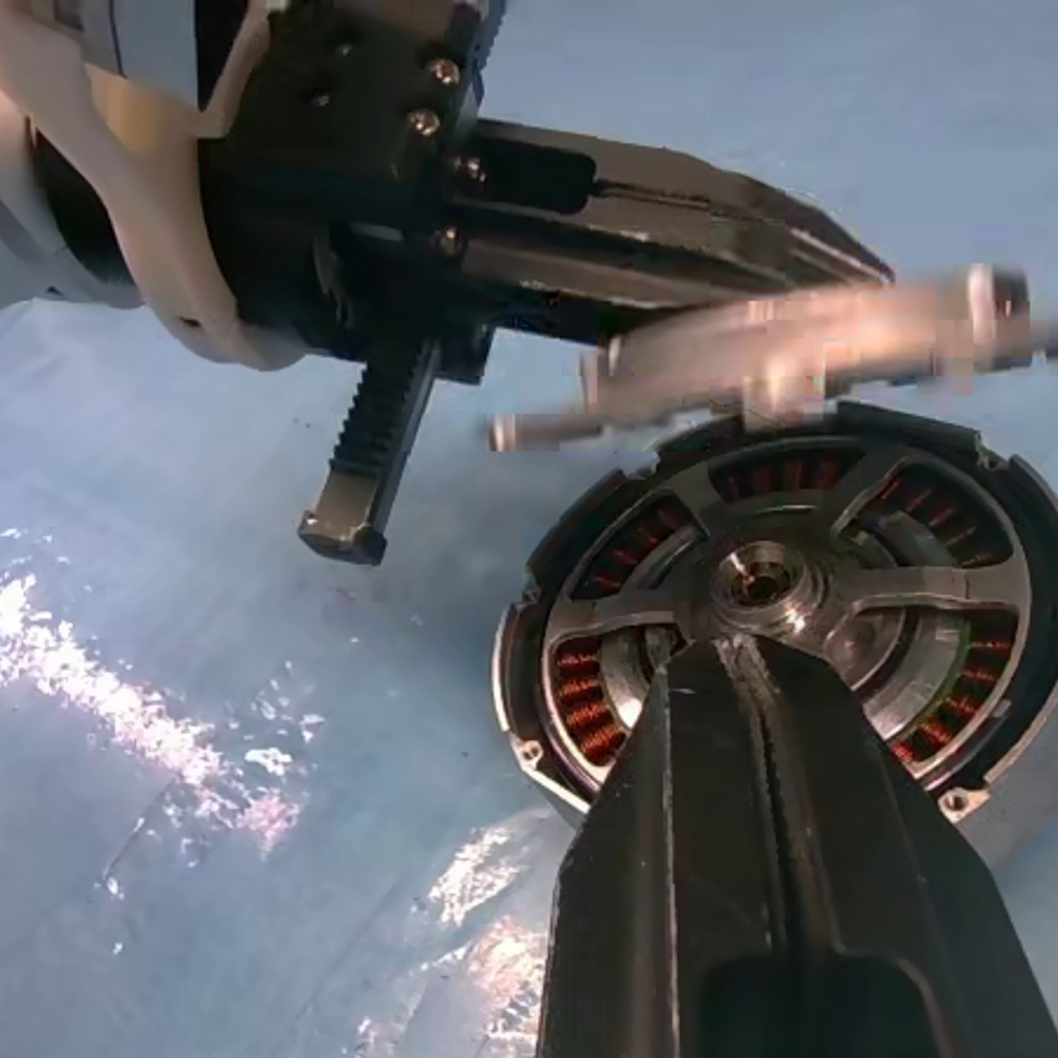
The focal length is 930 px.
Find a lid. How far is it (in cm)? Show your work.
Location: (824, 353)
Endpoints: (818, 288), (835, 393)
Span in the image = √((835 − 818)² + (393 − 288)²) = 106 px
Actual span ≈ 1.5 cm
Distance = focal length × actual span / span in the image = 930 × 1.5 / 106 = 13.2 cm
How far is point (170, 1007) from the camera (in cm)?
18.1
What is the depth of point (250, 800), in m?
0.208
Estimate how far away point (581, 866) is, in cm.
6.9
